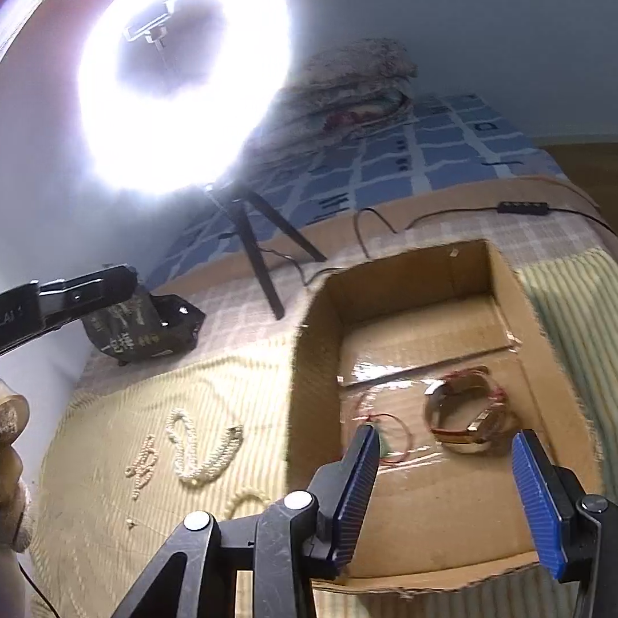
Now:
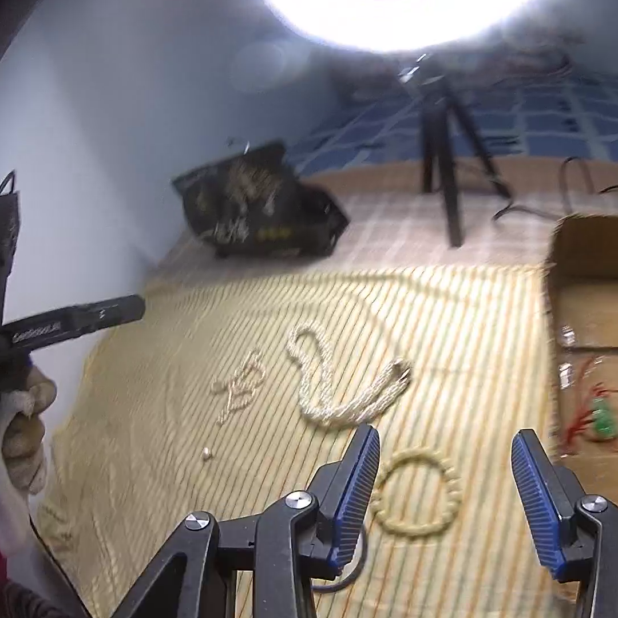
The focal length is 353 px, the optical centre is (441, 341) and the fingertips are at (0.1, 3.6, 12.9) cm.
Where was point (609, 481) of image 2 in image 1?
[379, 493]
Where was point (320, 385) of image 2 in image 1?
[189, 455]
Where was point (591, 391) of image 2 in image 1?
[364, 419]
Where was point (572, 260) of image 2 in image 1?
[350, 308]
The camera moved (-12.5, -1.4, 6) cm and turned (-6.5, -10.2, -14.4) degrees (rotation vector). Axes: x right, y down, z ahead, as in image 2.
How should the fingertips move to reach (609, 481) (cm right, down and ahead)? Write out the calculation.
In image 1: (379, 493)
Lens distortion: too large to triangulate
Depth ≈ 18.6 cm
Right of the camera ≈ 10.3 cm
Down from the camera ≈ 8.5 cm
Offset = (right, down, depth) - fingertips = (10.3, 8.5, 18.6) - (0.1, 3.6, 12.9) = (10.2, 4.9, 5.7) cm
Between the fingers? no
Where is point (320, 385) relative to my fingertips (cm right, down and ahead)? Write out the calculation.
In image 1: (189, 455)
Lens distortion: too large to triangulate
Depth ≈ 27.4 cm
Right of the camera ≈ -9.8 cm
Down from the camera ≈ 3.6 cm
Offset = (right, down, depth) - fingertips = (-9.8, 3.6, 27.4) - (0.1, 3.6, 12.9) = (-9.9, 0.0, 14.5) cm
Between the fingers? no
